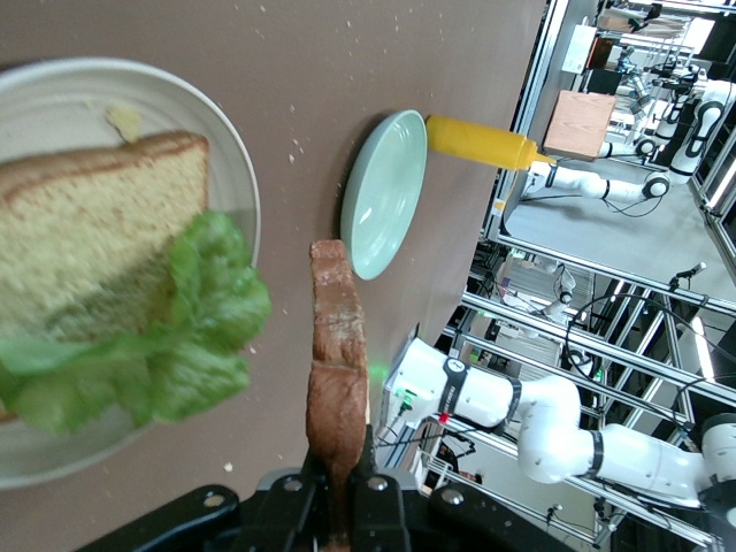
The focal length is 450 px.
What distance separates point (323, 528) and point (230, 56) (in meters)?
0.253

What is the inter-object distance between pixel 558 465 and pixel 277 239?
74.9 centimetres

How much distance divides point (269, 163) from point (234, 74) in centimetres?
7.3

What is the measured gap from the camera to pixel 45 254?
0.178 m

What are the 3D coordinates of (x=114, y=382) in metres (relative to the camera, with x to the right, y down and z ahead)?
(-0.126, 0.050, 0.217)

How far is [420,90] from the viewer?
0.554 meters

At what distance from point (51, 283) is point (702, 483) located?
1098 mm

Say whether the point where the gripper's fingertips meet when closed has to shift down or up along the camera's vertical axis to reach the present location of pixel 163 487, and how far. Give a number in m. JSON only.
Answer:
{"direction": "down", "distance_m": 0.098}

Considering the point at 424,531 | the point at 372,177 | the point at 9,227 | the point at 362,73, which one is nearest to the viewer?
the point at 424,531

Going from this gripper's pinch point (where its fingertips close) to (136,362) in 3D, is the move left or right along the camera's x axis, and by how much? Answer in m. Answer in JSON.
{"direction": "left", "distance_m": 0.111}

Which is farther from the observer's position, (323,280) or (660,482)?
(660,482)

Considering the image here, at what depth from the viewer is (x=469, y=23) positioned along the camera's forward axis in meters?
0.642

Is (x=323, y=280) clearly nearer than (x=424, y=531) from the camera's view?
No

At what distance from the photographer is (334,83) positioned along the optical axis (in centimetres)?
37.0

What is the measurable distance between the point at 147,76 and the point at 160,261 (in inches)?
3.57

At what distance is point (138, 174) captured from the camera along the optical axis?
0.677ft

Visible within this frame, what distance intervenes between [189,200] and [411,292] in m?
0.670

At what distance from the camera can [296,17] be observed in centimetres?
30.0

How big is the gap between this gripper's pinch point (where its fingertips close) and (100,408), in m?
0.132

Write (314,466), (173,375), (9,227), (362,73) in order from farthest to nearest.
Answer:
(362,73) > (173,375) > (9,227) > (314,466)

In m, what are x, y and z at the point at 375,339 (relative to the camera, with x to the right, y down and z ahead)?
(0.006, 0.099, 0.754)

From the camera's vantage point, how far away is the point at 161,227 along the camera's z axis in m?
0.228

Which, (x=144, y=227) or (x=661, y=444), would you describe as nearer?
(x=144, y=227)

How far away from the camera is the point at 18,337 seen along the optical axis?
17.9 centimetres

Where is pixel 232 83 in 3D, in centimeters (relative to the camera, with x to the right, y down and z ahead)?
(-8.4, -12.0, 26.9)

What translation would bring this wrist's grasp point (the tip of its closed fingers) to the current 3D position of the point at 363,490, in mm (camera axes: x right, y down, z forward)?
(8, -9, -51)

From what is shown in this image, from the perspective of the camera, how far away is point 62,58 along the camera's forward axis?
18.0 cm
